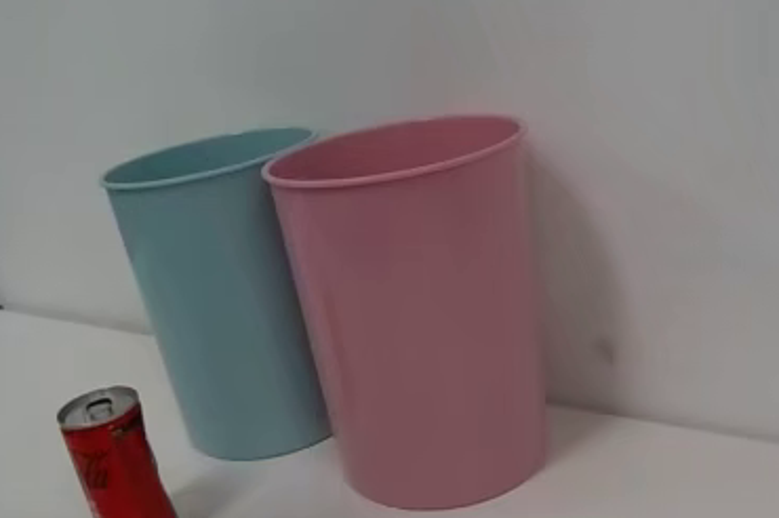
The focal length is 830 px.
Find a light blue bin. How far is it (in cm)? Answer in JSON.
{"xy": [207, 251], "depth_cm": 56.1}
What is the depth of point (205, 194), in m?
0.541
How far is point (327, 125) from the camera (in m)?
0.659
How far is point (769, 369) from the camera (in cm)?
53.3
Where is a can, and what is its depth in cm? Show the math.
Location: (108, 443)
Opposite edges: (83, 482), (153, 459)
Size in the image = sqrt((153 - 83)**2 + (482 - 459)**2) = 74 px
Physical size ~ 4.5 cm
Depth = focal length * physical size / size in the image = 830 * 4.5 / 74 = 50.5 cm
